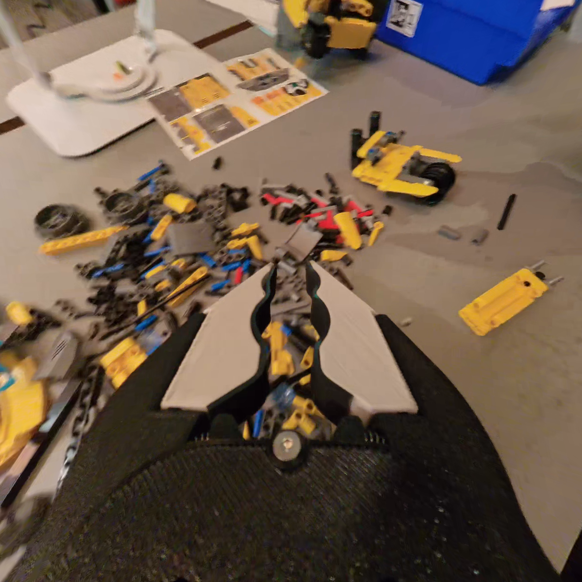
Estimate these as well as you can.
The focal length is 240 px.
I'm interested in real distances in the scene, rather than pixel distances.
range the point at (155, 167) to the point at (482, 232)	0.323 m.
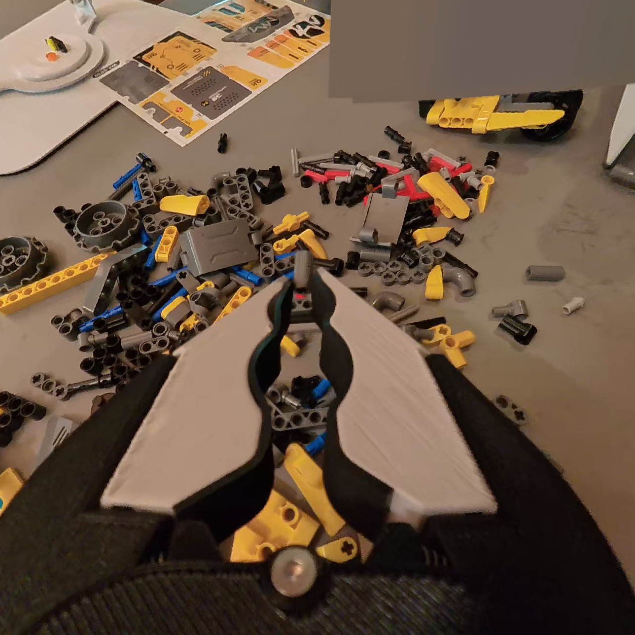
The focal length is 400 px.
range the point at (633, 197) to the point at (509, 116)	0.086 m.
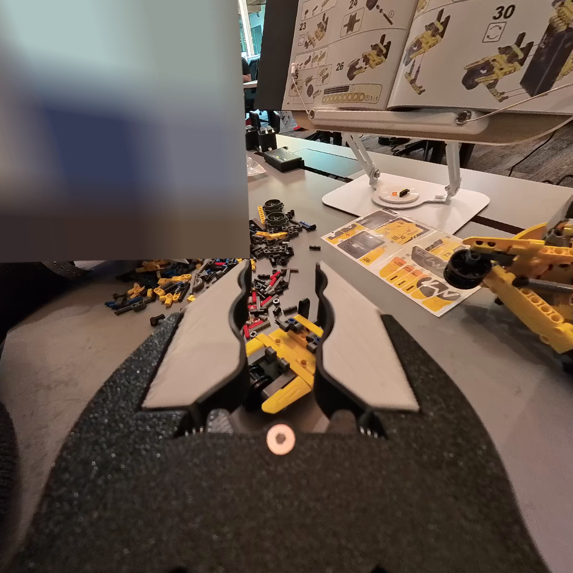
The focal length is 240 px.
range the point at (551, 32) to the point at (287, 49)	0.318 m.
